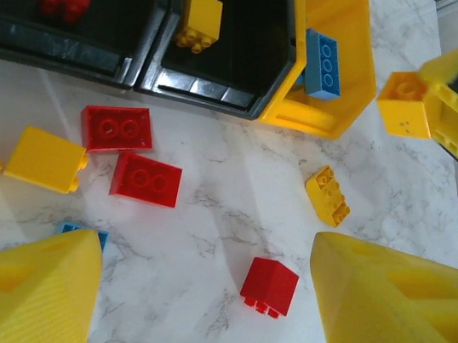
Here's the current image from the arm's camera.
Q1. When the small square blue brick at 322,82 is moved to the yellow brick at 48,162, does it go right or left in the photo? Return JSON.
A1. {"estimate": "left"}

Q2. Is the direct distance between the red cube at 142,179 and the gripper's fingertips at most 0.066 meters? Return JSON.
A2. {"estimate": false}

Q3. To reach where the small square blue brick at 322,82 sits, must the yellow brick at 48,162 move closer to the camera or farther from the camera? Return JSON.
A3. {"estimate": "farther"}

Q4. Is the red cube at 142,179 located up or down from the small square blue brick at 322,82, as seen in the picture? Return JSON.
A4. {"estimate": "down"}

